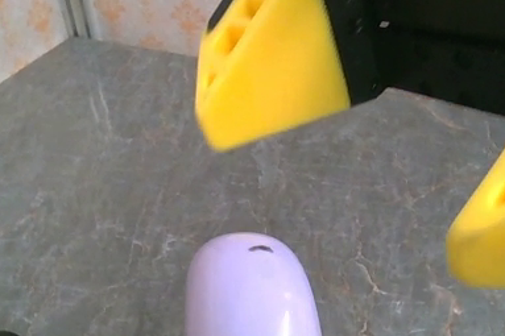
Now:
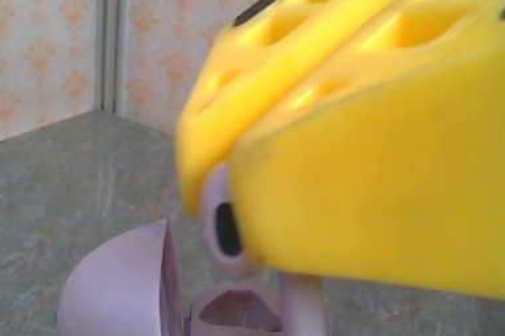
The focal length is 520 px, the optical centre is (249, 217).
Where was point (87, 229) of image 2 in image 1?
[91, 175]
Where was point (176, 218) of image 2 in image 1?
[178, 141]
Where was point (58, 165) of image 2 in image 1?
[45, 110]
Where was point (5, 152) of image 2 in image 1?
out of view
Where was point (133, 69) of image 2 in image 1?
out of view
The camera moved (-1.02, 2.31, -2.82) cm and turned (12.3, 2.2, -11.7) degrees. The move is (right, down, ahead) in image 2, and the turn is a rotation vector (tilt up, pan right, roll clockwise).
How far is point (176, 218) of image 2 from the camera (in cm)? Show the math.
In image 1: (178, 141)
Lens distortion: small
Without the rotation = (178, 141) rotated by (-12.3, -2.2, 11.7) degrees = (164, 238)
Parallax in y = 238 - 218 = 20 px
Pixels from centre = 238 - 217 = 21 px
Depth = (focal length * move down - pixels from centre * move ahead) / parallax = (520 * 2.31 - 21 * (-2.82)) / 20 = (1201.2 - (-59.22)) / 20 = 1260.42 / 20 = 63.0 cm
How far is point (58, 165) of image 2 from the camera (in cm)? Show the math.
In image 1: (45, 110)
Lens distortion: small
Without the rotation = (45, 110) rotated by (-12.3, -2.2, 11.7) degrees = (42, 181)
Parallax in x = 42 - 58 = -16 px
Pixels from centre = 42 - 249 = -207 px
Depth = (focal length * move right - pixels from centre * move ahead) / parallax = (520 * (-1.02) - (-207) * (-2.82)) / (-16) = (-530.4 - 583.74) / (-16) = -1114.14 / (-16) = 69.6 cm
